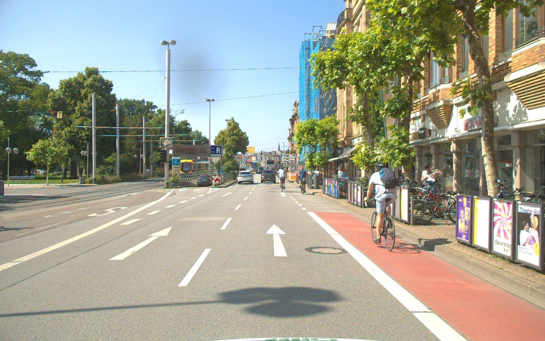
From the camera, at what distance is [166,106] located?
137 ft

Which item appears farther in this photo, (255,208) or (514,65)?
(255,208)

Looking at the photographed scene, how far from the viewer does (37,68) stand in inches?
3142

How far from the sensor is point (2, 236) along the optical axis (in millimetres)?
12285

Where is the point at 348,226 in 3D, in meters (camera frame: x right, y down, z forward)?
(2.16, 1.67, 13.73)

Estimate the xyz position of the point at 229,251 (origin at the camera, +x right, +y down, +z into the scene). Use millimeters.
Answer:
(-946, 1594, 9146)

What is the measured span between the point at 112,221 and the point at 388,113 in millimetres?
10577

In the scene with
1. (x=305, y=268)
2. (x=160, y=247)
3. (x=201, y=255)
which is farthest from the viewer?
(x=160, y=247)

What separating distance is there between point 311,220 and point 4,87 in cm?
7865

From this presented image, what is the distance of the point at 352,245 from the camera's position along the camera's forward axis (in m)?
9.92

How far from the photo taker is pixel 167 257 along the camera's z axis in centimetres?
845

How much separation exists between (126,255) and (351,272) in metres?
4.50

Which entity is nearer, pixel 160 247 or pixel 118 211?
pixel 160 247

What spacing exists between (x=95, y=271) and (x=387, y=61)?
12.1m

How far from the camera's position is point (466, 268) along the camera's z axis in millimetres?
7873

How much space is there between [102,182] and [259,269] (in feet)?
174

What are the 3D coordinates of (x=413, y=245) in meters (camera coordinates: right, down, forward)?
(3.10, 1.67, 10.40)

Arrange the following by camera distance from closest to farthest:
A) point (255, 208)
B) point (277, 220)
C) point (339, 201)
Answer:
point (277, 220), point (255, 208), point (339, 201)

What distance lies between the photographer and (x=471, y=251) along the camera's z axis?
868cm

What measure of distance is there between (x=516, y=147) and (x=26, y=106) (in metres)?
72.7

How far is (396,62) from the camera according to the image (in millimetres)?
15917

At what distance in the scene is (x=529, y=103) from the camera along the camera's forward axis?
47.7 feet

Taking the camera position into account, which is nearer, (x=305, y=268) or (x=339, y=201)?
(x=305, y=268)
